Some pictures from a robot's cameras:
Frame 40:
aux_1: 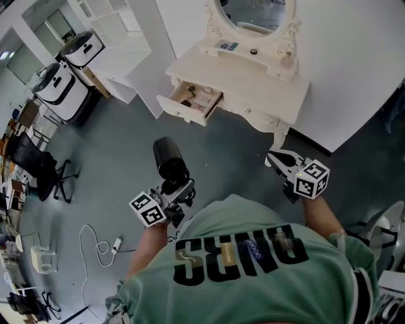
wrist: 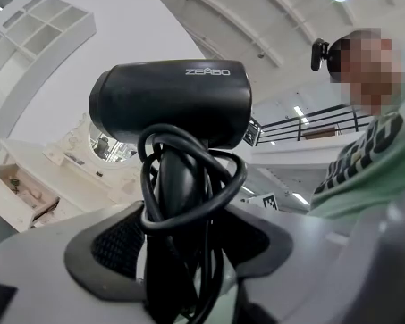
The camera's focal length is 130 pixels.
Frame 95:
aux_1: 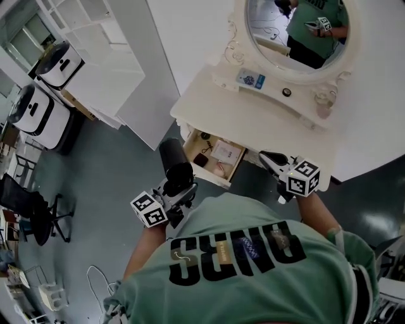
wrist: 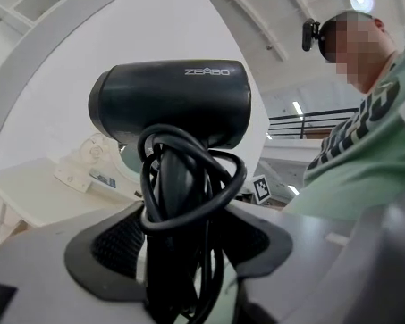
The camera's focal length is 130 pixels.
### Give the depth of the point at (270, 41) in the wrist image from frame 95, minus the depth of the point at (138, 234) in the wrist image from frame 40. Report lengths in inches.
121.6

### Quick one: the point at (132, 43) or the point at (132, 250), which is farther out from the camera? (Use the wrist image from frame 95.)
point at (132, 43)

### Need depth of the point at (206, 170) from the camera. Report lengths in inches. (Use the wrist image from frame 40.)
4.2

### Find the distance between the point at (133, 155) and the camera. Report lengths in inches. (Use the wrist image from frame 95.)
27.9

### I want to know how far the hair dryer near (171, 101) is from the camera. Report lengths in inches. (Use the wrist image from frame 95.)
3.6

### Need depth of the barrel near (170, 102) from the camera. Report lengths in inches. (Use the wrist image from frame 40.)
3.7

